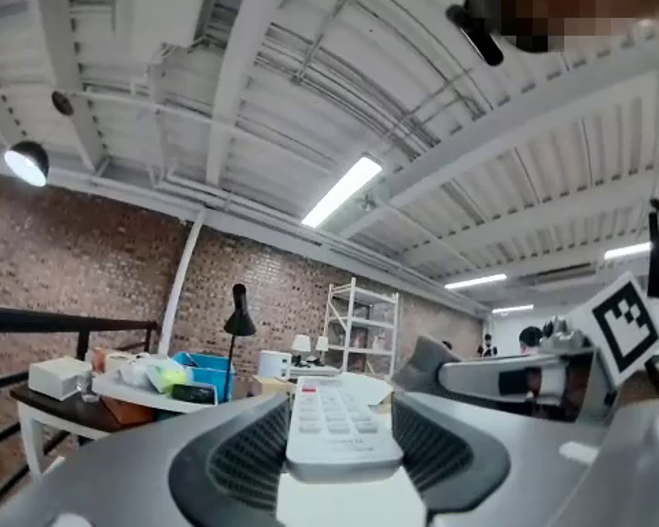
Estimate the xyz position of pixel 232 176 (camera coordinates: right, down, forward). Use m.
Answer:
(-1.263, -1.175, 2.549)

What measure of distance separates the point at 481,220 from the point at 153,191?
4.486 meters

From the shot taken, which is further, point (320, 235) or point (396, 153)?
point (320, 235)

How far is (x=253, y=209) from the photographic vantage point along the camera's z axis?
8.526 feet

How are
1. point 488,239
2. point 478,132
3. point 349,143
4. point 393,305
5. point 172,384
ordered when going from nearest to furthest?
point 172,384 → point 478,132 → point 349,143 → point 488,239 → point 393,305

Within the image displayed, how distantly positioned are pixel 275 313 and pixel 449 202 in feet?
9.109

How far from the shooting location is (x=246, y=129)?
1898mm

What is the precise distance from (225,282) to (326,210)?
159.6cm

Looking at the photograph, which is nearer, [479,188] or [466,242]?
[479,188]

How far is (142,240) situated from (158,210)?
0.454m

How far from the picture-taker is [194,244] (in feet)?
7.760

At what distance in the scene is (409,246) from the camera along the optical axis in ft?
11.935

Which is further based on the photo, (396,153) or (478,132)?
(396,153)

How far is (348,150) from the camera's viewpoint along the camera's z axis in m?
2.057

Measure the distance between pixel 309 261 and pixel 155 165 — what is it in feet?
8.198

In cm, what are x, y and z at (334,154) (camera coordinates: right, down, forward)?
(4.9, -117.1, 212.8)

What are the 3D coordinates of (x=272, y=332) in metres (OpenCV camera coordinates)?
(-0.786, 0.938, 2.665)

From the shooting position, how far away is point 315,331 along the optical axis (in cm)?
298.1

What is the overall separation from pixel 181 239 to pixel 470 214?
3.904 metres

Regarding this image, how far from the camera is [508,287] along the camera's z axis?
4237 millimetres

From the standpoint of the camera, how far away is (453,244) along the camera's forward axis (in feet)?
10.274

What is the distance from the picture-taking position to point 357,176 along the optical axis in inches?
64.15

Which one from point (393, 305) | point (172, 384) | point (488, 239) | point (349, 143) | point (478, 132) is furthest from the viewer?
point (393, 305)
